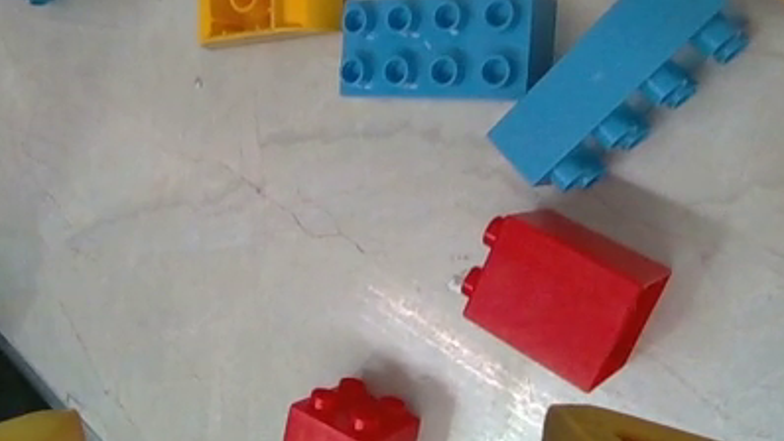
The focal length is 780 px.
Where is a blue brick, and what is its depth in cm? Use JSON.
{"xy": [629, 67], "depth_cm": 18.7}
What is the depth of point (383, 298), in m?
0.267
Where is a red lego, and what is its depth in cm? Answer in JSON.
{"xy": [558, 290], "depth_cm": 19.7}
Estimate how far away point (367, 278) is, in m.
0.270
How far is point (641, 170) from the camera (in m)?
0.215
